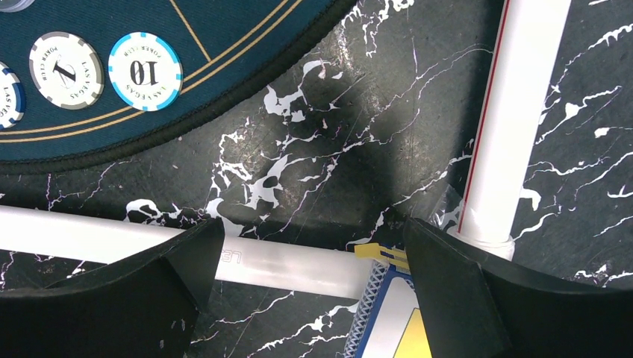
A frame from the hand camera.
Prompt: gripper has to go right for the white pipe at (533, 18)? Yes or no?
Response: Yes.

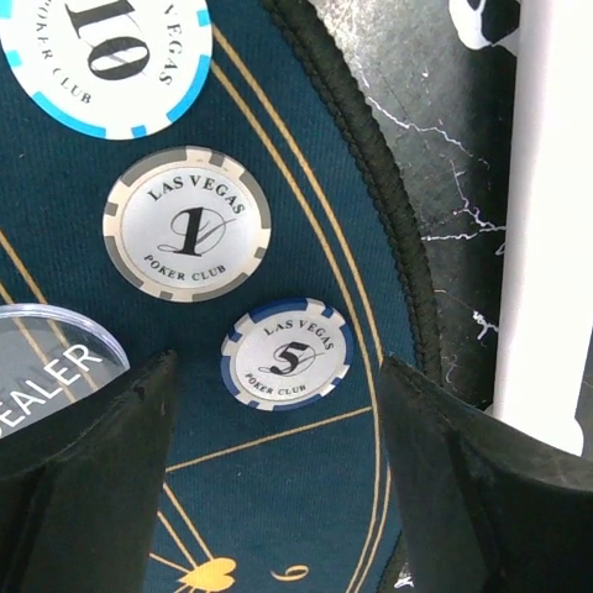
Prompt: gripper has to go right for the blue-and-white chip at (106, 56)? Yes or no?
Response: No.

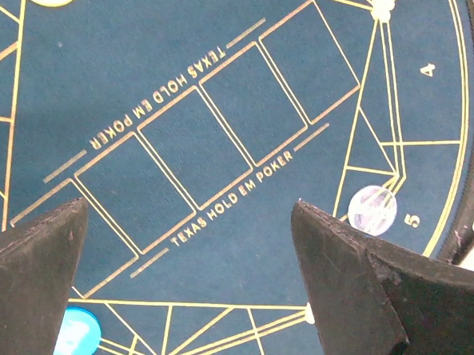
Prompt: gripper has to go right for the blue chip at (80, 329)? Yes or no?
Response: No.

